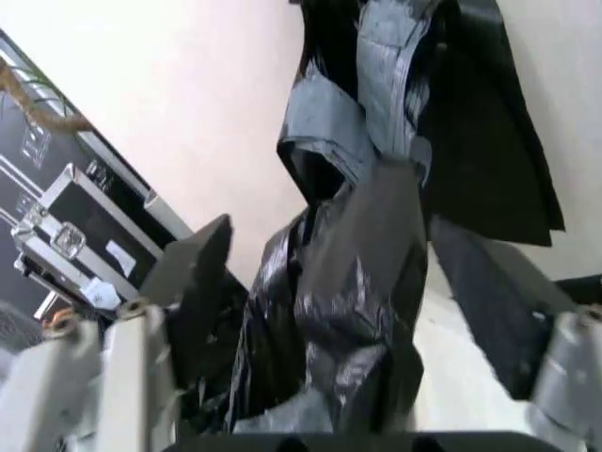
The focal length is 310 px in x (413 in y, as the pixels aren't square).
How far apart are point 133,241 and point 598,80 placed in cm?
120.3

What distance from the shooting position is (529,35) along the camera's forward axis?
0.327m

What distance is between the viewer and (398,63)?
0.286 metres

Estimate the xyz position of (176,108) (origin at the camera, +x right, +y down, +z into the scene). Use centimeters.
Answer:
(-23.3, -16.9, 58.4)

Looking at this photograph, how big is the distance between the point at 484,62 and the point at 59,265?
1.119 m

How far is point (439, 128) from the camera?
350 mm

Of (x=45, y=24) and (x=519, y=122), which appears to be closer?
(x=519, y=122)

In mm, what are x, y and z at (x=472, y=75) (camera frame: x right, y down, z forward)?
(174, -112, 299)

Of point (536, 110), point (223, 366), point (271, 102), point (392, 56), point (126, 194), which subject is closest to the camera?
point (392, 56)

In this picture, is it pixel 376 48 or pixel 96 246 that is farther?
pixel 96 246

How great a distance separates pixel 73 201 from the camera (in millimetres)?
961

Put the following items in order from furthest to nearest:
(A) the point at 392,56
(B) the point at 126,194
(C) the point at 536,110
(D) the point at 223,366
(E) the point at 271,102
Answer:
(B) the point at 126,194 → (D) the point at 223,366 → (E) the point at 271,102 → (C) the point at 536,110 → (A) the point at 392,56

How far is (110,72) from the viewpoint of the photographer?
1.923 feet

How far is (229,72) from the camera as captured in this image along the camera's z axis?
495 millimetres

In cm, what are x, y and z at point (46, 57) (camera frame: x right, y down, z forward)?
(-51.8, -26.0, 62.2)

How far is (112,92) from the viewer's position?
615 millimetres

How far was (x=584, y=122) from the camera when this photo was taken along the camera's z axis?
35.5cm

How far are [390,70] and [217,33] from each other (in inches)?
11.44

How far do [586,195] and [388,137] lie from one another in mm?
302

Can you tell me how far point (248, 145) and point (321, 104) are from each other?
256mm

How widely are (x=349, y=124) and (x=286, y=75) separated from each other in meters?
0.160

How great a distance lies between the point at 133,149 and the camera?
706 mm

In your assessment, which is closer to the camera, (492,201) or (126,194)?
(492,201)
